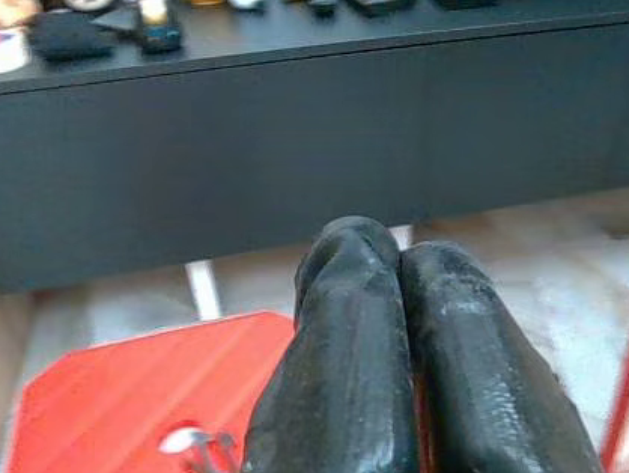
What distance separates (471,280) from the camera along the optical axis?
0.255ft

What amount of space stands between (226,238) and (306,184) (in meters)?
0.16

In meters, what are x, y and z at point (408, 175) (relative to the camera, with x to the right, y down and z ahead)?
(0.157, -0.102, 1.009)

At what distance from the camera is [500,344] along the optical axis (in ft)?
0.21

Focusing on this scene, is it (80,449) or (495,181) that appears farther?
(495,181)

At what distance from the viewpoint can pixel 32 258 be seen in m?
0.97

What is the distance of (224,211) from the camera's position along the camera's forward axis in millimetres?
982

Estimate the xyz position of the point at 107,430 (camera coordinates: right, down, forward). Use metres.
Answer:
(-0.163, 0.153, 0.479)

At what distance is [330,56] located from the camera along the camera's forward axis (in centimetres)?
88.2

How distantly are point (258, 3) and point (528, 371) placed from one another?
1.07 metres

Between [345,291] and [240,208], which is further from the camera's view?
[240,208]

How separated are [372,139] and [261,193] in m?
0.20

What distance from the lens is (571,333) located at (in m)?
1.11

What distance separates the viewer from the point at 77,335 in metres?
1.22

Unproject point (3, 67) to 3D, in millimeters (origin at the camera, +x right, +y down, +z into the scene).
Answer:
(-424, -230, 865)

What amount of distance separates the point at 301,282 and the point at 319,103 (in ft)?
2.79

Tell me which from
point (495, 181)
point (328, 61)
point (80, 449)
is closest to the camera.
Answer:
point (80, 449)

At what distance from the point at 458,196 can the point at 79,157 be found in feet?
2.01

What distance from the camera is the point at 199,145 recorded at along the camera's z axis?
36.16 inches

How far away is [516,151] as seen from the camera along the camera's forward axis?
3.357ft

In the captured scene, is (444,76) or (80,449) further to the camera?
(444,76)

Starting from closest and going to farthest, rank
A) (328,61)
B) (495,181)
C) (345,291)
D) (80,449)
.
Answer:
(345,291) < (80,449) < (328,61) < (495,181)

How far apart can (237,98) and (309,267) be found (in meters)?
0.84
